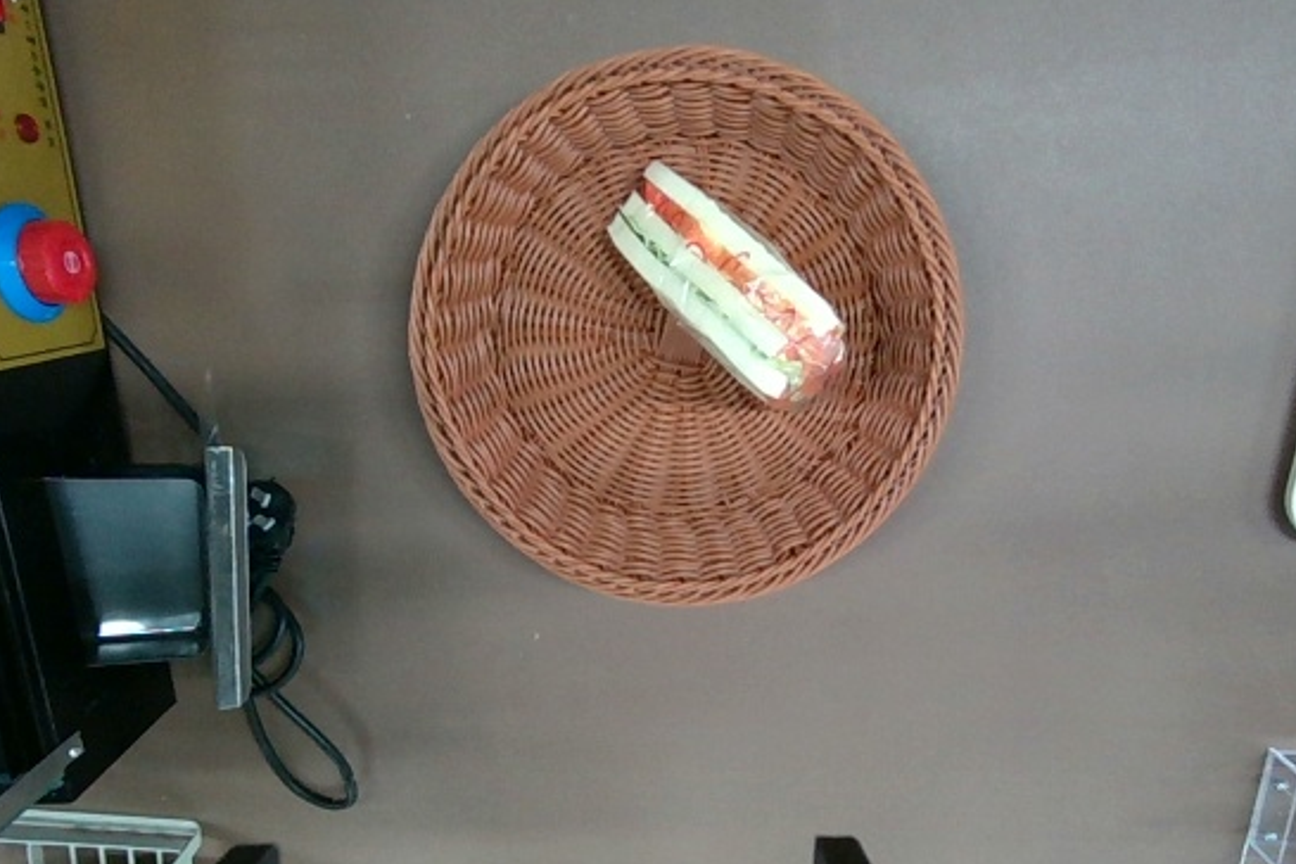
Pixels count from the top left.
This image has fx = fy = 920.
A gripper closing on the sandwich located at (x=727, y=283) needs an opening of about 0.053 metres.
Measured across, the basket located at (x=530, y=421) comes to 0.290 metres.
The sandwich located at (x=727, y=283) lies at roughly 0.440 metres from the camera.
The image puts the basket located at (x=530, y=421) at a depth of 0.539 metres.
